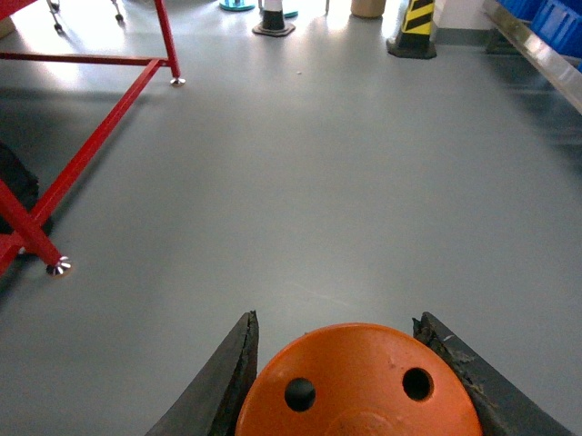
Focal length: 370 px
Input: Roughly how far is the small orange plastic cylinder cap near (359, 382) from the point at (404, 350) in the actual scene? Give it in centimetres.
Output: 1.2 centimetres
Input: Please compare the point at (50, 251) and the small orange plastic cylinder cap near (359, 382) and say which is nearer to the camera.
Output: the small orange plastic cylinder cap near (359, 382)
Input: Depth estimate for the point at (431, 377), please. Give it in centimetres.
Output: 7.4 centimetres
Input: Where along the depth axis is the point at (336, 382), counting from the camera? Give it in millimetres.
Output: 68 millimetres
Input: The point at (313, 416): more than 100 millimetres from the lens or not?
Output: no
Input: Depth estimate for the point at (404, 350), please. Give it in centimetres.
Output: 7.2 centimetres
